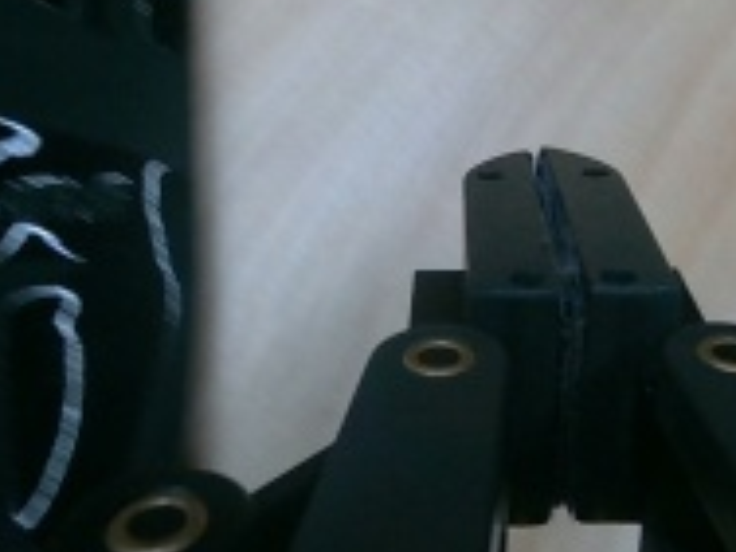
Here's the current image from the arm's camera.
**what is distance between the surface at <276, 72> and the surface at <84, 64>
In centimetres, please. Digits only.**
3.5

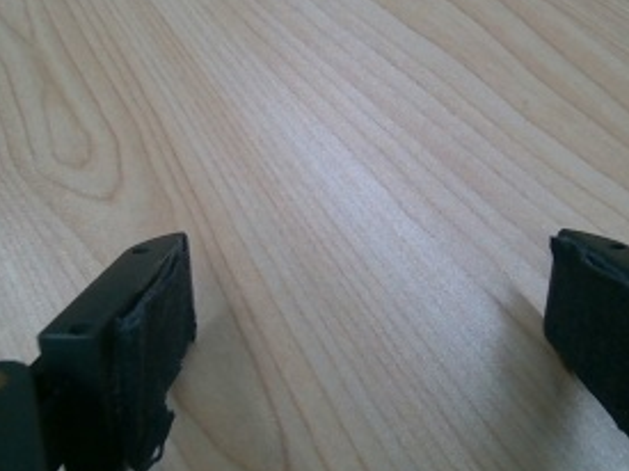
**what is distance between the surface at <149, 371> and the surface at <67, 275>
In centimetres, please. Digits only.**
5.3

